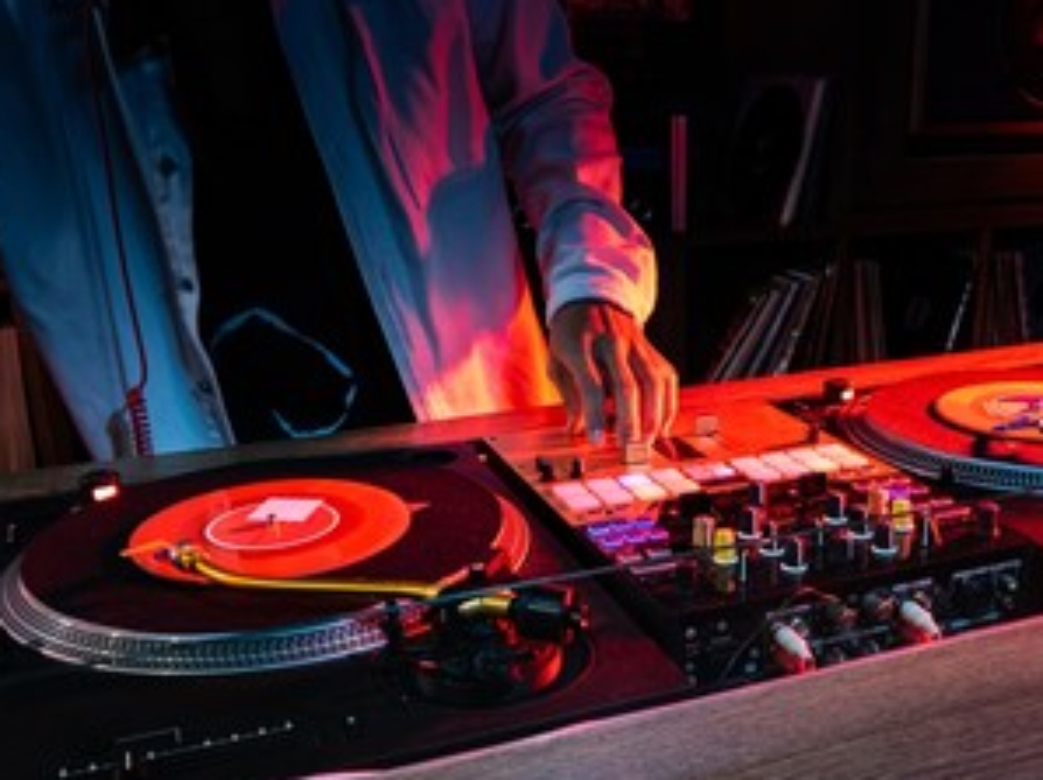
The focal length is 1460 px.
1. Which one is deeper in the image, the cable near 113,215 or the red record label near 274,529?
The cable.
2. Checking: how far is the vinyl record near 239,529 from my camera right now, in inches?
35.1 inches.
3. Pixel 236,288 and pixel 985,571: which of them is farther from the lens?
Pixel 236,288.
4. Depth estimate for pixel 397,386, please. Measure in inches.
64.3 inches.
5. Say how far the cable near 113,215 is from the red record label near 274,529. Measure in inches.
28.1 inches.
